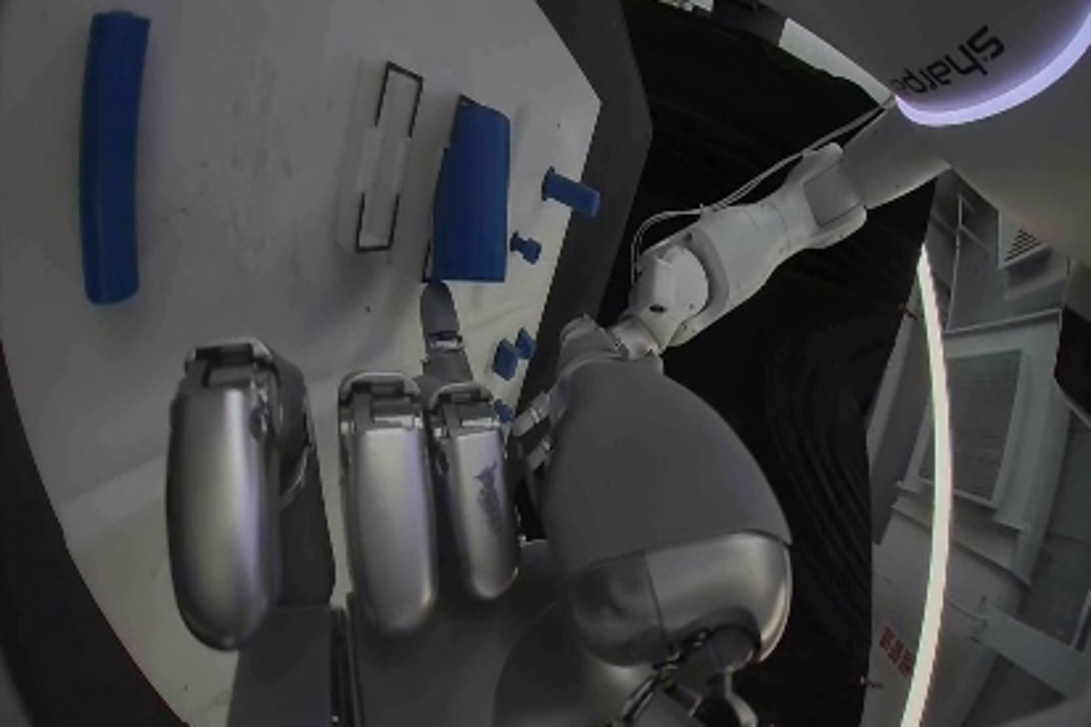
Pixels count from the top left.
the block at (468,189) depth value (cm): 13.7
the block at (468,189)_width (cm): 3.0
